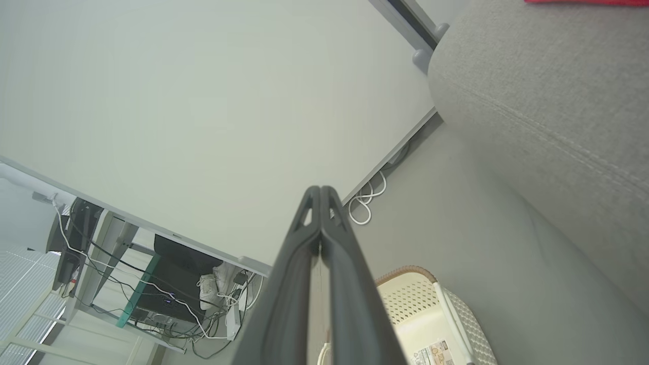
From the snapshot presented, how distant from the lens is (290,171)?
2.663 ft

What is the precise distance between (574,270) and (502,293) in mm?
118

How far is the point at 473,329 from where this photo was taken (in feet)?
1.220

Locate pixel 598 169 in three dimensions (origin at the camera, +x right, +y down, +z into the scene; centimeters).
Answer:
(18.5, -0.8, 15.6)

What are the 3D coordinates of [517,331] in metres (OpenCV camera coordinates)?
(0.329, 0.255, 0.398)

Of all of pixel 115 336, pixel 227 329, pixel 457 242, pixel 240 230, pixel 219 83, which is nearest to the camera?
pixel 457 242

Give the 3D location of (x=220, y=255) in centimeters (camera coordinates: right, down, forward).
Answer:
(-41.3, 30.1, 99.2)

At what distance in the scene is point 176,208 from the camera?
0.845 m

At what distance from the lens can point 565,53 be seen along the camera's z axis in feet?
0.610

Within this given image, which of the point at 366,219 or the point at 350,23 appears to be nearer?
the point at 350,23

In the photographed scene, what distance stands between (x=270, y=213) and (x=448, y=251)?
58.5 centimetres

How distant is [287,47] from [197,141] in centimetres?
37.2

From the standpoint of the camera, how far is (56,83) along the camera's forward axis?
1.957 feet

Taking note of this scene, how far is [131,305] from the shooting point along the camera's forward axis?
4.626ft

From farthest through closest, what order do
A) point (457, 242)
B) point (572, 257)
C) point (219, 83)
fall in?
point (219, 83), point (457, 242), point (572, 257)

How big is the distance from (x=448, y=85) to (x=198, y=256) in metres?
1.751

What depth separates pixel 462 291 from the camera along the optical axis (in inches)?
19.78

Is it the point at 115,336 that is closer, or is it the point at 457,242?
the point at 457,242

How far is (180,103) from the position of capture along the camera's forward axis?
66.1 centimetres

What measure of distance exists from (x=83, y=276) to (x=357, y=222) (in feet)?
3.755

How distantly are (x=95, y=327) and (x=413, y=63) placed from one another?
3038 mm

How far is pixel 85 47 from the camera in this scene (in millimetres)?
563

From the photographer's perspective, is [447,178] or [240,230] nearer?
[447,178]
